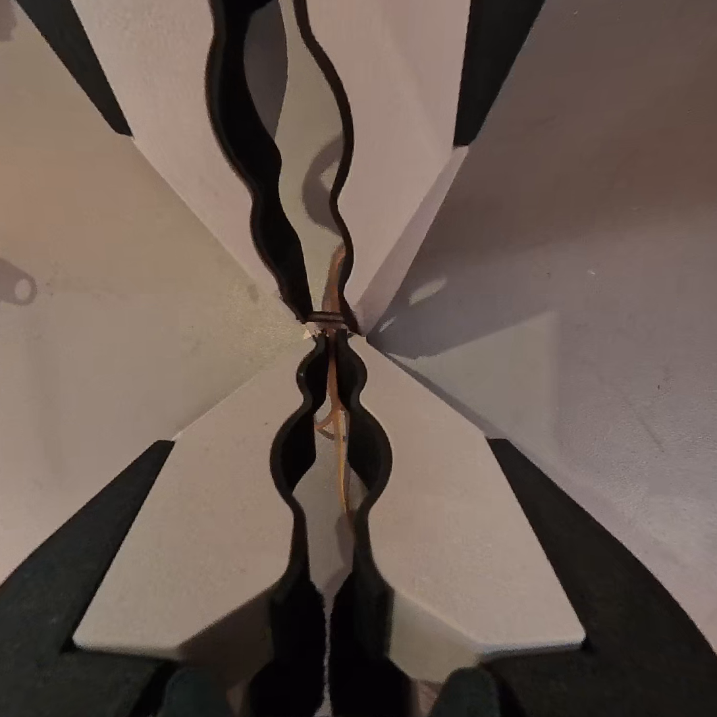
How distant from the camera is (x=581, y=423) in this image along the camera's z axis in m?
0.148

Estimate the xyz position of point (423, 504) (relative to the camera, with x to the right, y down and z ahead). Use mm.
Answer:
(10, 23, 83)

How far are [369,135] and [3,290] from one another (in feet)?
0.566

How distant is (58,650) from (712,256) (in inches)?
6.60

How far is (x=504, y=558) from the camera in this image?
74 millimetres

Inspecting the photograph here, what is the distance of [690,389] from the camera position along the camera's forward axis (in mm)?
144

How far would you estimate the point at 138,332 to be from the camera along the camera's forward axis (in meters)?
0.185

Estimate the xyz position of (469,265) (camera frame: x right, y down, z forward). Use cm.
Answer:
(3.2, -2.7, 16.1)

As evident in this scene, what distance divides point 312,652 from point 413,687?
32mm

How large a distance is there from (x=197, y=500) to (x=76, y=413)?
129 mm

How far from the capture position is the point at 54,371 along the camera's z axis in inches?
7.51

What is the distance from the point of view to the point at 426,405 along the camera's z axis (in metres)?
0.106

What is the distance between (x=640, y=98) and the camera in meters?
0.157

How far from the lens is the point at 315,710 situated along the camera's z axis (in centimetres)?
15.3

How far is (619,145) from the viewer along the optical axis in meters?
0.156

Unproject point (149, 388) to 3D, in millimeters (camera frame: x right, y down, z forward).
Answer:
(-73, 11, 181)
